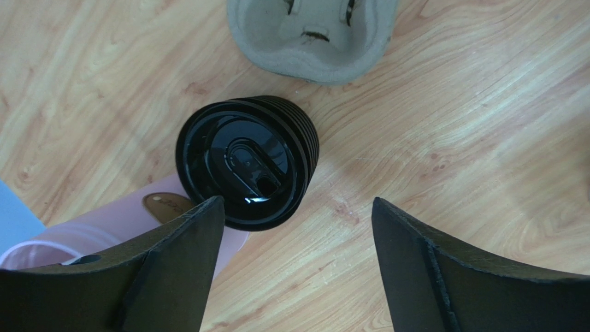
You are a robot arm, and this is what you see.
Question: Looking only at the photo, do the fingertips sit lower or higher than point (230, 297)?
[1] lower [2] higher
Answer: 2

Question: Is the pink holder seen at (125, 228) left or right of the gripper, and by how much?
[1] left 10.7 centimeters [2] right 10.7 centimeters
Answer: 1

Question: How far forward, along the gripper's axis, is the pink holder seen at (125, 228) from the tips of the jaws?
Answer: 0.7 centimeters

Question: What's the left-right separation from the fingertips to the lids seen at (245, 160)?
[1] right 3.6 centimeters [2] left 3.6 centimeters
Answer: 2

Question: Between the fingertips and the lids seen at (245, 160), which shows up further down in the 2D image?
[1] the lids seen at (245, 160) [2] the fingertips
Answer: 2

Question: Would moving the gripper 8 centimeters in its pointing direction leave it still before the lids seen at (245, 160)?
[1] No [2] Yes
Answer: 1

